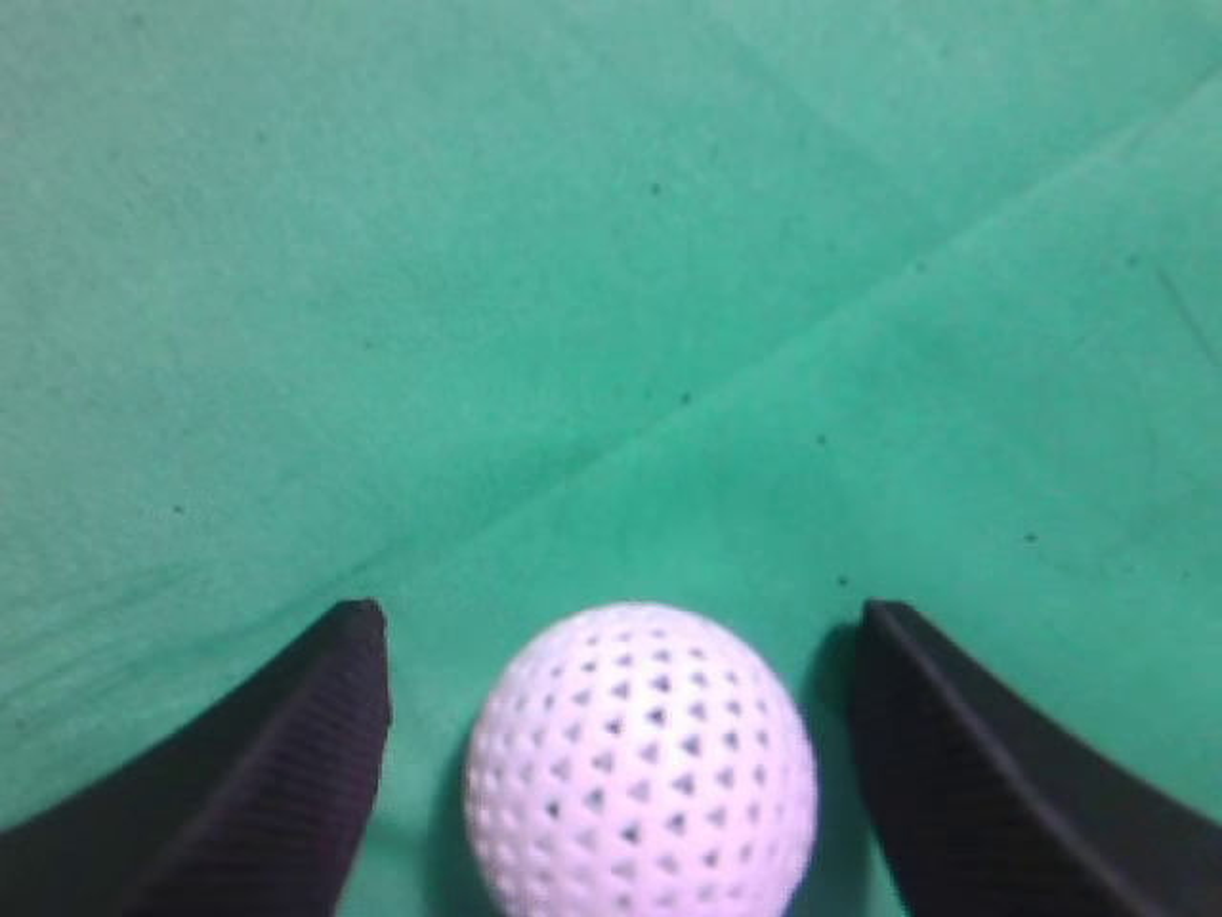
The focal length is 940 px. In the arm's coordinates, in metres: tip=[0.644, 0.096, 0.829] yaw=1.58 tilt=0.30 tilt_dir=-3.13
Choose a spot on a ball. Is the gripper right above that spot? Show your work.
Ball: pixel (642, 755)
Spot straight below the gripper: (628, 673)
Offset right in the image ≈ 0.001 m
Offset up in the image ≈ 0.003 m
Image right, in the arm's axes = (cos(yaw), sin(yaw)) = (cos(1.58), sin(1.58)) = (-0.009, 1.000)
Image up, in the arm's axes = (-sin(yaw), cos(yaw)) = (-1.000, -0.009)
Move = offset right × image right + offset up × image up = 0.001 × (-0.009, 1.000) + 0.003 × (-1.000, -0.009) = (-0.003, 0.001) m
Goal = tip + move = (0.644, 0.096) + (-0.003, 0.001) = (0.641, 0.097) m
Distance to move = √((-0.003)² + 0.001²) = 0.003 m
Lined up (within 0.02 m)? 0.003 < 0.02, so yes
